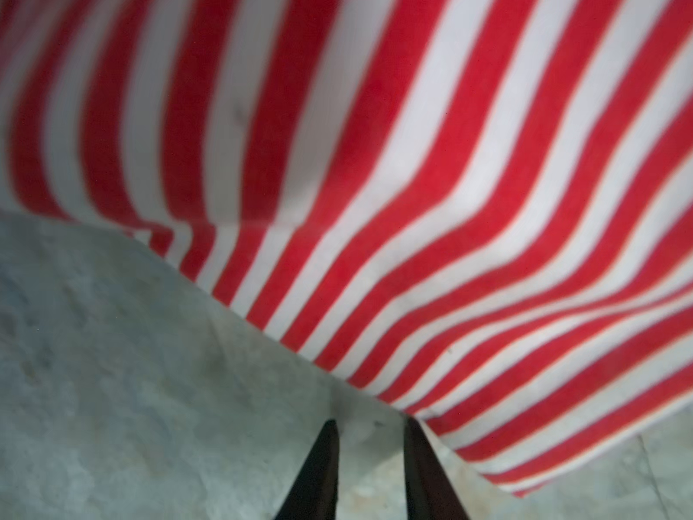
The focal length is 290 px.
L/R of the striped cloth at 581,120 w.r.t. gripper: right
